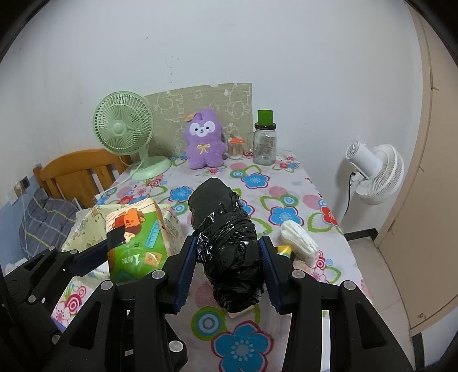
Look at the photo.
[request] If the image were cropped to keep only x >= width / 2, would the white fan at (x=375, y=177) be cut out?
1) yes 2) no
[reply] 2) no
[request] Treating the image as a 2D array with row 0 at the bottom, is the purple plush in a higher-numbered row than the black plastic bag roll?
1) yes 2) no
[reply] 1) yes
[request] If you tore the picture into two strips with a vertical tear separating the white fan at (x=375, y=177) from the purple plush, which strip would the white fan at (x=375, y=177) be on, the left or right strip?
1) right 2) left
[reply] 1) right
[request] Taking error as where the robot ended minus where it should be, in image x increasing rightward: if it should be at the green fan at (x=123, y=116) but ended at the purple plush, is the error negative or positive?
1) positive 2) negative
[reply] 1) positive
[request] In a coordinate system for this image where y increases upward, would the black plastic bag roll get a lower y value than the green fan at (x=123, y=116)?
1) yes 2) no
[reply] 1) yes
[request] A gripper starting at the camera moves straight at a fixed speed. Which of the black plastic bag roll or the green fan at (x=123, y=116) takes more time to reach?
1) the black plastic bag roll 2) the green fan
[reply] 2) the green fan
